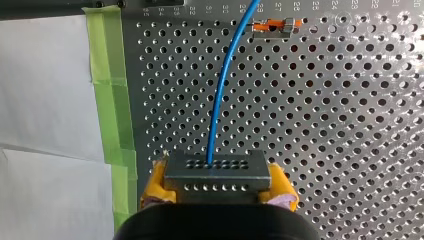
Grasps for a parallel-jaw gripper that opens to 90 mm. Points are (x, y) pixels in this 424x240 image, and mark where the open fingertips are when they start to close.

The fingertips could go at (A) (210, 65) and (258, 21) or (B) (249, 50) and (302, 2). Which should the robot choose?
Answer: B

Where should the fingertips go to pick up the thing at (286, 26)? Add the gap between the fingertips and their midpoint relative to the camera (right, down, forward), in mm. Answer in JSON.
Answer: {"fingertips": [[272, 53], [273, 4]], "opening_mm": 34, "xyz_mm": [44, -73, 223]}

